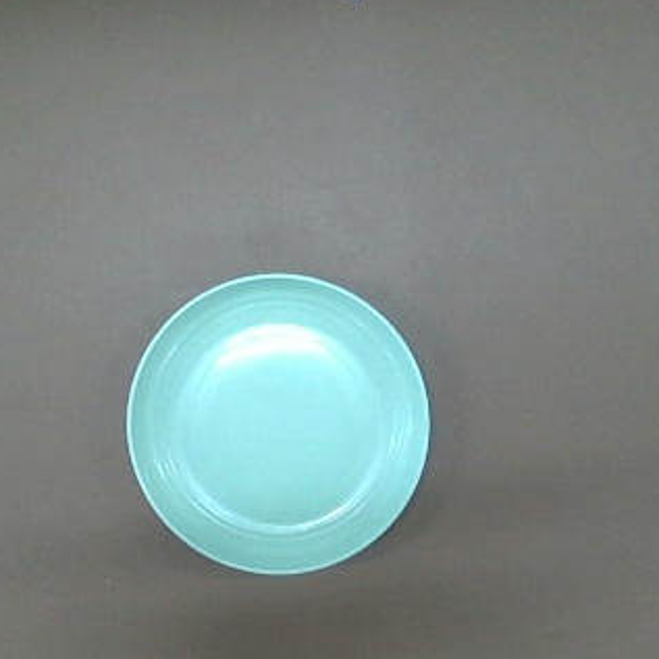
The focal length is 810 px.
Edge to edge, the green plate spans 19.8 cm.
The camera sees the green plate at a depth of 54.3 cm.
